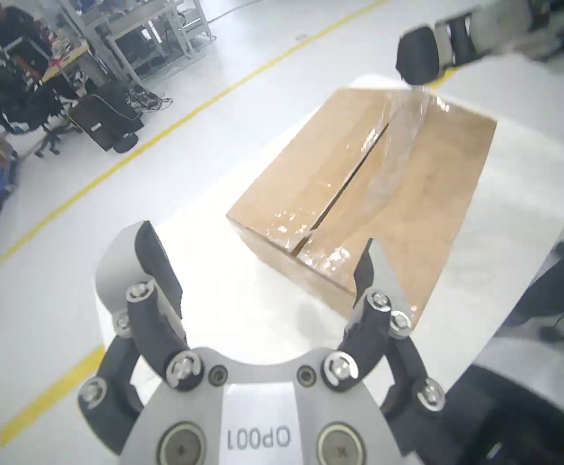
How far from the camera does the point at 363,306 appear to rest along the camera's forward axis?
3.21 inches

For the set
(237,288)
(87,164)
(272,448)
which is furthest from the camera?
(87,164)

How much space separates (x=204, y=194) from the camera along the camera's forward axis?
1.800 feet

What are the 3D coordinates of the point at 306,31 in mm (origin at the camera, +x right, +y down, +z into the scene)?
(462, -2371, 2402)

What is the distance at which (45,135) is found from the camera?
2.51 metres

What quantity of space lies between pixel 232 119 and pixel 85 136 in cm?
183.2

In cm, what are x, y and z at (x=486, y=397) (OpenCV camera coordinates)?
(56.6, 43.6, 47.8)

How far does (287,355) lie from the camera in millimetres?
328

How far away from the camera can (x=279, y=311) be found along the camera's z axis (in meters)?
0.36

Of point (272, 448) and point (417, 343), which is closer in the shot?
point (272, 448)

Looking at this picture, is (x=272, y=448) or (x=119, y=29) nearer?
(x=272, y=448)

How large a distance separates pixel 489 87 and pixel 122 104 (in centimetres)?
303.1

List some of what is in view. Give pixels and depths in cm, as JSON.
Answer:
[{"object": "box", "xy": [373, 184], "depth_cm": 24.3}]

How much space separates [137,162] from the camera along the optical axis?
1.78 meters

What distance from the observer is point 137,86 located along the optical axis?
2455 mm

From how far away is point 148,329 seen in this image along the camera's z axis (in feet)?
0.22

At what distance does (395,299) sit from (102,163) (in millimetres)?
2485

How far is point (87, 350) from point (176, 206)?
95.0 cm
